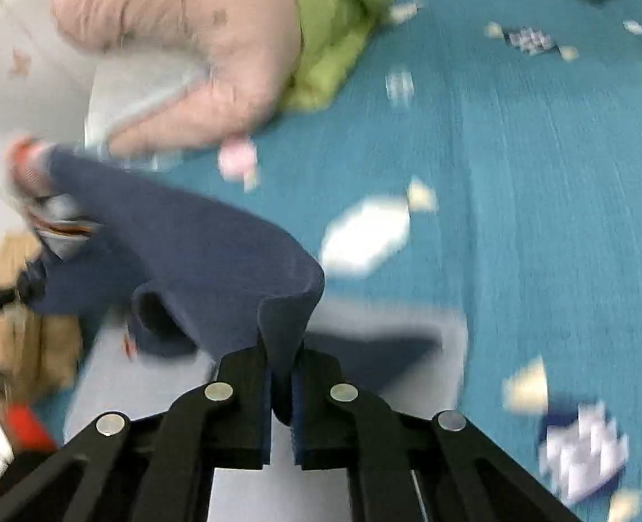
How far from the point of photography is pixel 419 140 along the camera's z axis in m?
0.385

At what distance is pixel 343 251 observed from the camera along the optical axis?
13.78 inches

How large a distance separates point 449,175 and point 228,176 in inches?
12.64

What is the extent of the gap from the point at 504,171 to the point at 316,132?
26.9cm

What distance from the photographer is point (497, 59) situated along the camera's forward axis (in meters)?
0.403

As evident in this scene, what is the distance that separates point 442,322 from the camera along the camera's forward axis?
268 mm

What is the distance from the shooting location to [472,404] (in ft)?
0.750

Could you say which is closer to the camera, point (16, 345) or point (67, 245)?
point (67, 245)

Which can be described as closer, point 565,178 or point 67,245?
point 67,245

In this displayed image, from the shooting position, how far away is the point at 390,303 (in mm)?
301

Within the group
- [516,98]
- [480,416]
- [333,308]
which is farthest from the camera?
[516,98]

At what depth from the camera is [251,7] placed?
0.372m

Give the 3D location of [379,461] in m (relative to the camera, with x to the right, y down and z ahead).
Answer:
(0.012, 0.039, 0.058)

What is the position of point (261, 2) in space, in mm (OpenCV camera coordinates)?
(-71, -354, 374)

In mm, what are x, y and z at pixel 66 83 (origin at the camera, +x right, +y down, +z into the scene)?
(-734, -521, 711)

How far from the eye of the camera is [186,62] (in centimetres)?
46.8

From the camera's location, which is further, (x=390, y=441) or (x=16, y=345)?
(x=16, y=345)

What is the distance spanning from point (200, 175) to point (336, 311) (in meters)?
0.360

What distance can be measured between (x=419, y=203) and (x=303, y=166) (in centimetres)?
17.2

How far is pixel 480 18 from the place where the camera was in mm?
473

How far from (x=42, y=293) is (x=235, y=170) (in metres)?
0.327

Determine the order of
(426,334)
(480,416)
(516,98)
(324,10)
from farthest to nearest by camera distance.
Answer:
(324,10), (516,98), (426,334), (480,416)

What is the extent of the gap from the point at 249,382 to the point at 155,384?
0.323 meters
